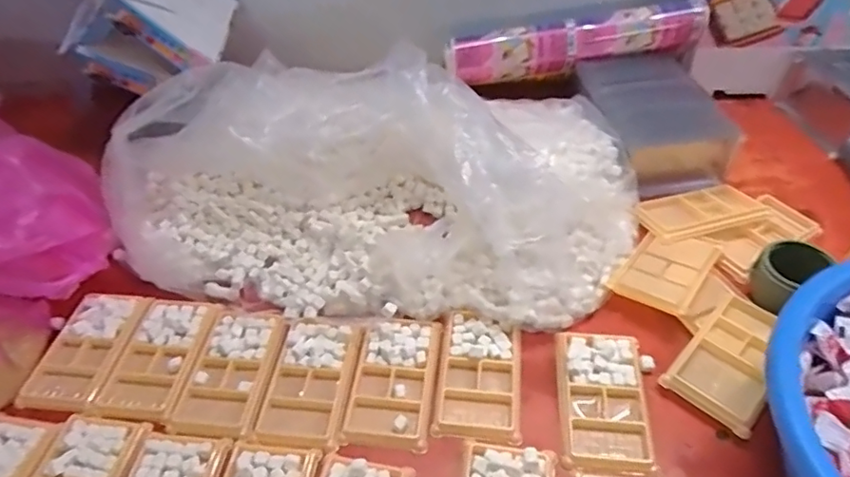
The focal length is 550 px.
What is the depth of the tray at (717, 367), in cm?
52.6
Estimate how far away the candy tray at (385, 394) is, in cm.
54.0
